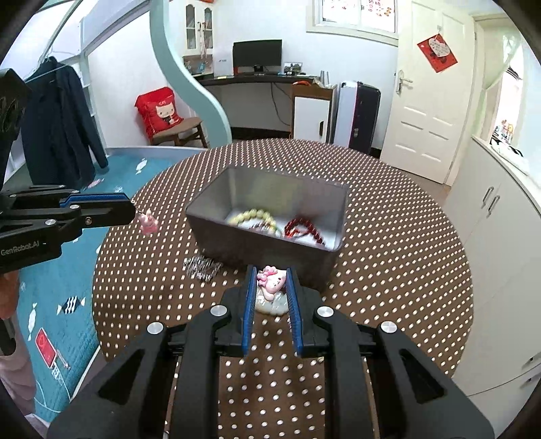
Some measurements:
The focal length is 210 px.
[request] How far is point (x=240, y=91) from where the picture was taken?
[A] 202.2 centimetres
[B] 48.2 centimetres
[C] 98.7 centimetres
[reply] A
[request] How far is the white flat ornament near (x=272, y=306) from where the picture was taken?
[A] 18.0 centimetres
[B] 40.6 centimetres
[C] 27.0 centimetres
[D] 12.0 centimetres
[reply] A
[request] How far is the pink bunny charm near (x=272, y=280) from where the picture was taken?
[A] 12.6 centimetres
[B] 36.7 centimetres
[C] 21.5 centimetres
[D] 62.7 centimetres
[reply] A
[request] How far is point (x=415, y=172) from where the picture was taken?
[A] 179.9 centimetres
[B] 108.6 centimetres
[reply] A
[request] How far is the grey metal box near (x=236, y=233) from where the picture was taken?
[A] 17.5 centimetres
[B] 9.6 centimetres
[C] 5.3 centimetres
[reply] A
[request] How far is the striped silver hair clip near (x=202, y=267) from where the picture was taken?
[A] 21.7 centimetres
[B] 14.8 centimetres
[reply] A
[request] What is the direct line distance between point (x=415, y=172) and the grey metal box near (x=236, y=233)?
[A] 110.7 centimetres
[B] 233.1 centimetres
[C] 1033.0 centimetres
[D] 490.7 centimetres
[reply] B
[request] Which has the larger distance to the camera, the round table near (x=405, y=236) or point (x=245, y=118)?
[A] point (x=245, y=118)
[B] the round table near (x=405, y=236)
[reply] A
